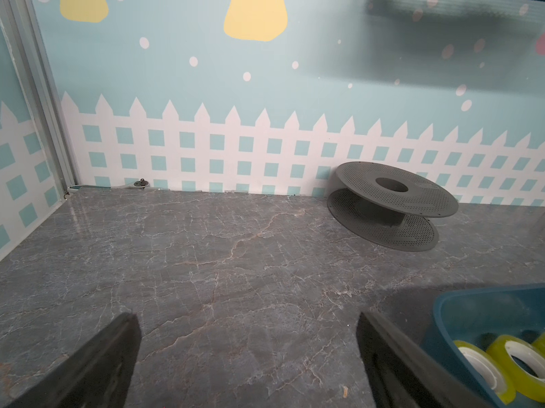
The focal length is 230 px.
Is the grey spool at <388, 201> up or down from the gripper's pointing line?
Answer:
You'd move down.
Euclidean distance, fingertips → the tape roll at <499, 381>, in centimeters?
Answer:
I'd put it at 27.9 cm.
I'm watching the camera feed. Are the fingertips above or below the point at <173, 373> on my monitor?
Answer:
In the image, the fingertips are above the point at <173, 373>.
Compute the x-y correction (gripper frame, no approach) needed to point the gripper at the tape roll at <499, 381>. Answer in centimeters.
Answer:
It's 23.2 cm to the right and 14.6 cm down.
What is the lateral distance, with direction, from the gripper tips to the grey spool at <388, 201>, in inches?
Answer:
8.9 in to the right, approximately.
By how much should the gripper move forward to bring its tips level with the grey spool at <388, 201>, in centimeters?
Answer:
Roughly 25.6 cm ahead of the tips.
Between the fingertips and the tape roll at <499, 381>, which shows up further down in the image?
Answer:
In the image, the tape roll at <499, 381> appears further down.
